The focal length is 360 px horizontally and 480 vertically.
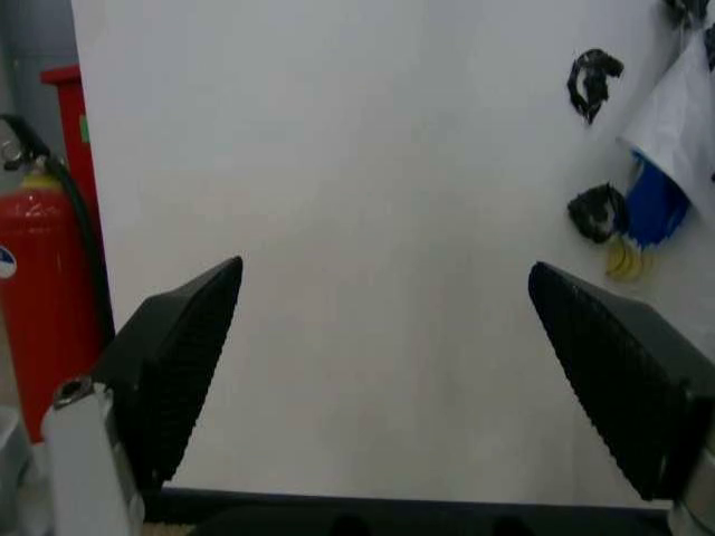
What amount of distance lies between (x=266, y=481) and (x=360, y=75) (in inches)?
19.02

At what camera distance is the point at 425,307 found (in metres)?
0.523

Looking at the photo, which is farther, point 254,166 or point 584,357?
point 254,166

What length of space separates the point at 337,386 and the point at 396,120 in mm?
300

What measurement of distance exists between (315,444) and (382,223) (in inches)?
10.97

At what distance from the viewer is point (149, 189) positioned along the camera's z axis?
518 millimetres

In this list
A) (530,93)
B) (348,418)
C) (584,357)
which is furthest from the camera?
(348,418)

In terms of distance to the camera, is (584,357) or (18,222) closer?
(584,357)

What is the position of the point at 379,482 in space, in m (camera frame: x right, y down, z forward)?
(0.036, 0.250, 0.572)

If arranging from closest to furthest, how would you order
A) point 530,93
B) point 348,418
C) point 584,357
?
point 584,357 → point 530,93 → point 348,418

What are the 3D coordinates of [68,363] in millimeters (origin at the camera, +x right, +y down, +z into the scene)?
(-442, 107, 555)

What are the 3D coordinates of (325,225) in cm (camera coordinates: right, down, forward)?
(-4.3, -4.8, 51.2)

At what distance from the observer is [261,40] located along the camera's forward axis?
0.476 meters

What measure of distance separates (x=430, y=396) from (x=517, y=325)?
0.483 ft

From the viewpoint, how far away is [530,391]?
21.01 inches

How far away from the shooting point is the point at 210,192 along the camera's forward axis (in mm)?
514

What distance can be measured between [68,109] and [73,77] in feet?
0.174

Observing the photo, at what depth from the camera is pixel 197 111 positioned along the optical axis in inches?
19.53

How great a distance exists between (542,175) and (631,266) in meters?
0.142

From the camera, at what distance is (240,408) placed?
0.566 metres

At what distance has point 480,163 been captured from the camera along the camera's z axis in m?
0.487

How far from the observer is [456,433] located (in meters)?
0.551

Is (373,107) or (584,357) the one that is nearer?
(584,357)
